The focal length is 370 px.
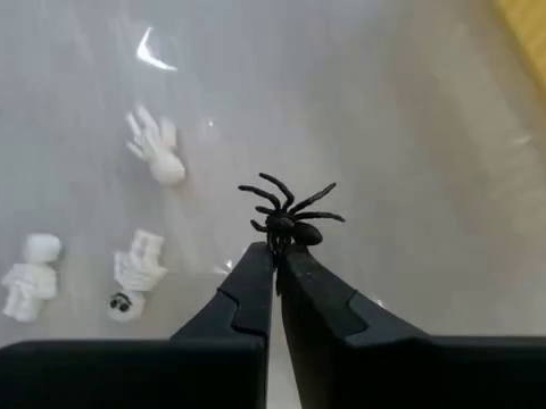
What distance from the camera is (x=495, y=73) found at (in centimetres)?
14.8

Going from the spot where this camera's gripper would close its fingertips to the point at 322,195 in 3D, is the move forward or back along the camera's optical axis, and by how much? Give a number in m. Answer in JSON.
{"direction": "forward", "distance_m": 0.031}

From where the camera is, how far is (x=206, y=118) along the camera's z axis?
0.154 metres

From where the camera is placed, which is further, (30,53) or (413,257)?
(30,53)

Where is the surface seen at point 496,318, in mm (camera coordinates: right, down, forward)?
(78, 40, 135)

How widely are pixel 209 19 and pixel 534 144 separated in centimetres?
13.9

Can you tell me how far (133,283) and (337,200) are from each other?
84 mm

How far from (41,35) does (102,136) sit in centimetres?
6.3

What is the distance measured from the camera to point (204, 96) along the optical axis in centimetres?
15.6

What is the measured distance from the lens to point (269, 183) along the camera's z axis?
0.486ft

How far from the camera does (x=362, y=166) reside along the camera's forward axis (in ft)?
0.480

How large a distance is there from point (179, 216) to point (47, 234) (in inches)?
2.34

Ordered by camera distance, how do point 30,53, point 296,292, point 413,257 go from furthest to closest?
point 30,53, point 413,257, point 296,292

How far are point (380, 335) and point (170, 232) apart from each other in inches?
4.16

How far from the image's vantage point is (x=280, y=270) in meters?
0.097

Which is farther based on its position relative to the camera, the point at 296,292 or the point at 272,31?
the point at 272,31

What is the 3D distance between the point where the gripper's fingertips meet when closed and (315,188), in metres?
0.046

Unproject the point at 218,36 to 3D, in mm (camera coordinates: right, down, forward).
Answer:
(-24, -73, 160)

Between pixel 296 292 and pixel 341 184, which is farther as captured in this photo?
pixel 341 184

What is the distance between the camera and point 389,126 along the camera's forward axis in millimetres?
148

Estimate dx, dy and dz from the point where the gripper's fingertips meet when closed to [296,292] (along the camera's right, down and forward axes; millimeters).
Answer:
(3, 2, -25)

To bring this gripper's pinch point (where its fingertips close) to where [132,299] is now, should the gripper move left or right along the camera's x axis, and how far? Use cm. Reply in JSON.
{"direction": "left", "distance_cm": 5.6}

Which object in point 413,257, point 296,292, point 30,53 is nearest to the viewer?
point 296,292

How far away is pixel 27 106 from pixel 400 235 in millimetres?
172

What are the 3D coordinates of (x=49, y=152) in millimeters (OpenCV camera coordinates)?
(-100, -23, 158)

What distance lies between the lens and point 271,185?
148 mm

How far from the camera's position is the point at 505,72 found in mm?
147
